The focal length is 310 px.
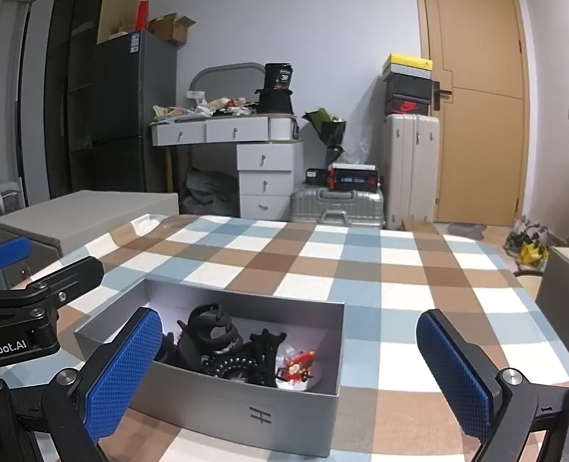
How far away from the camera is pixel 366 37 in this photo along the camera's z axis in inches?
69.79

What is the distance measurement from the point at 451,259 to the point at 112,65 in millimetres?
2303

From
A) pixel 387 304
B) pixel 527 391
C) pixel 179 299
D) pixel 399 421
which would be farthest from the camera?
pixel 387 304

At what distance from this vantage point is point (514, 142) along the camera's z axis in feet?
5.75

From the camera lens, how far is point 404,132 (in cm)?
147.8

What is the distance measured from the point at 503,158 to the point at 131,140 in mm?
2688

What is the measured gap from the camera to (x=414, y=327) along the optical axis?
282 mm

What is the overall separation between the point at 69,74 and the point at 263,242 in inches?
101.49

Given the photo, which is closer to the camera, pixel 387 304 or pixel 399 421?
pixel 399 421

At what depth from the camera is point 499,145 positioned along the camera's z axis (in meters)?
1.80

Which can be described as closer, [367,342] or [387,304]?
[367,342]

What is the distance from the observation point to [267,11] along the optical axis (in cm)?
183.7

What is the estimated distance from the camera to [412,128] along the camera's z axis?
1.46m

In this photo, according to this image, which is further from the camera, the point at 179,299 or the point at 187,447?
the point at 179,299

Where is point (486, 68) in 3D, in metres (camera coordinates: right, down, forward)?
(1.477, -1.180, 1.636)

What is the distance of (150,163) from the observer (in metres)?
1.94

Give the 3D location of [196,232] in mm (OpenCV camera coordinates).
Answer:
(-172, 4, 582)

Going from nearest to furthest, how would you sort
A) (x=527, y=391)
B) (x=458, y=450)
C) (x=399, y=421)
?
(x=527, y=391), (x=458, y=450), (x=399, y=421)

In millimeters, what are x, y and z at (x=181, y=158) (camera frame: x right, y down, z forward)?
(-780, -547, 2181)

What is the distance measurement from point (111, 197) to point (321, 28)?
74.39 inches

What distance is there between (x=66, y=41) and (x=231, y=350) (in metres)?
2.95

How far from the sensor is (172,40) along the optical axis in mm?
1920

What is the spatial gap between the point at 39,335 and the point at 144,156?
2034 millimetres
